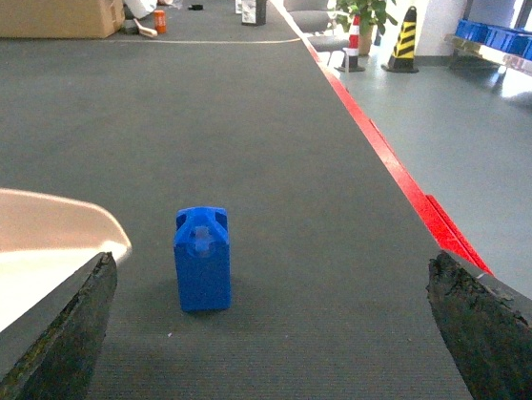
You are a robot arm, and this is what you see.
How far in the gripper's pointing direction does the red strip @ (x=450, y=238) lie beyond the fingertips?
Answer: Around 0.268 m forward.
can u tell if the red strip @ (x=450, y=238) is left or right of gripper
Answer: I'm going with right.
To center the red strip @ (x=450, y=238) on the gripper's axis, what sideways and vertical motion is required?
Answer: The gripper should go 0.234 m right and 0.207 m down.
